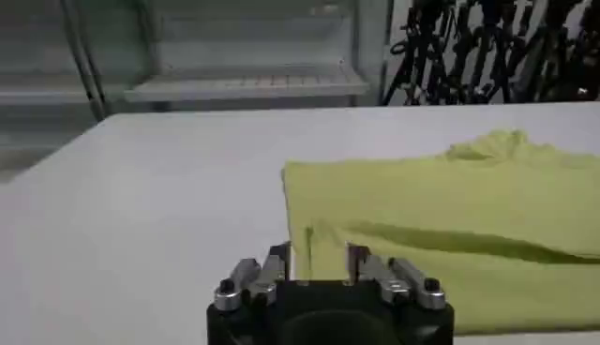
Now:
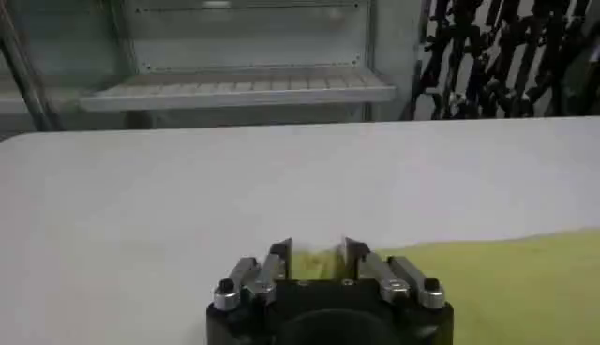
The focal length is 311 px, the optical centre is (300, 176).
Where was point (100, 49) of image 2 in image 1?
[134, 51]
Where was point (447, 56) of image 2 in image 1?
[415, 58]
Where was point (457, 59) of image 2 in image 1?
[422, 61]
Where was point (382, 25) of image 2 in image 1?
[361, 34]
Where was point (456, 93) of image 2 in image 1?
[422, 88]
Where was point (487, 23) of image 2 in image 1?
[441, 33]
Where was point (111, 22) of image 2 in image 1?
[141, 28]
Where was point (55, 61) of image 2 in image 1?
[107, 62]
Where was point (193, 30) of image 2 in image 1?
[208, 35]
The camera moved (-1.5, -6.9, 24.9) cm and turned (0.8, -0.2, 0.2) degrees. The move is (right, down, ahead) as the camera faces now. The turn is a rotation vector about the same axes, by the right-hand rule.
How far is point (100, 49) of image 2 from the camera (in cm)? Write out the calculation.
Same point in image 1: (134, 51)
Lens distortion: small
Corrected for the turn = (134, 51) rotated by (-0.8, 0.2, -0.2) degrees = (136, 57)
Disparity in x = 136 - 100 = 36 px
Pixels from centre = 136 - 300 = -164 px
Depth = (focal length * move right - pixels from centre * move ahead) / disparity = (311 * (-1.5) - (-164) * 24.9) / 36 = (-466.5 - (-4083.6)) / 36 = 3617.1 / 36 = 100.5 cm
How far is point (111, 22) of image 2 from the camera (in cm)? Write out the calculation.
Same point in image 1: (141, 28)
Lens distortion: small
Corrected for the turn = (141, 28) rotated by (-0.8, 0.2, -0.2) degrees = (143, 34)
Disparity in x = 143 - 111 = 32 px
Pixels from centre = 143 - 300 = -157 px
Depth = (focal length * move right - pixels from centre * move ahead) / disparity = (311 * (-1.5) - (-157) * 24.9) / 32 = (-466.5 - (-3909.3)) / 32 = 3442.8 / 32 = 107.6 cm
